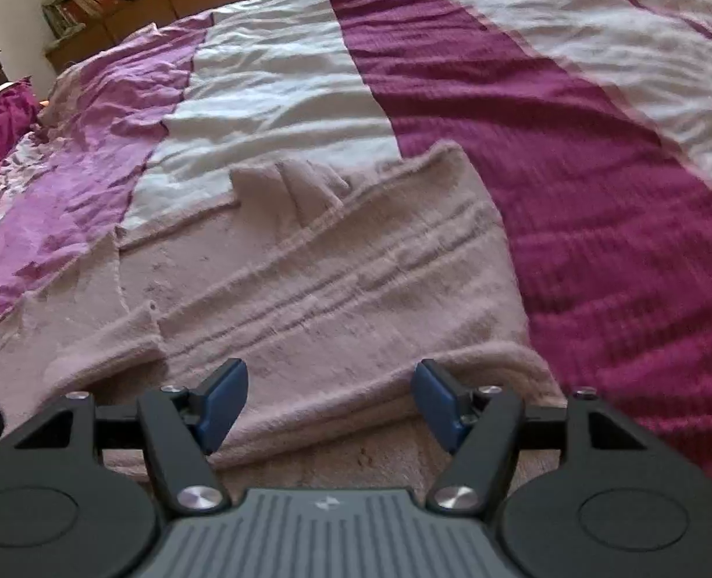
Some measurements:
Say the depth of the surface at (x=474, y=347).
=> 17.2 centimeters
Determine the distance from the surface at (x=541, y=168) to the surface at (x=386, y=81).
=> 23.1 centimeters
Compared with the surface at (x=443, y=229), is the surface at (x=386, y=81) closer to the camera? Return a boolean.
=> false
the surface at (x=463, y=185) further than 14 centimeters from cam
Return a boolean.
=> true
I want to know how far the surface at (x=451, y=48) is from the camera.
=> 43.3 centimeters
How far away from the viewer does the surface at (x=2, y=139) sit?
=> 87.3 centimeters
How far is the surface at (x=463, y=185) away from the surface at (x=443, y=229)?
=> 3.7 centimeters
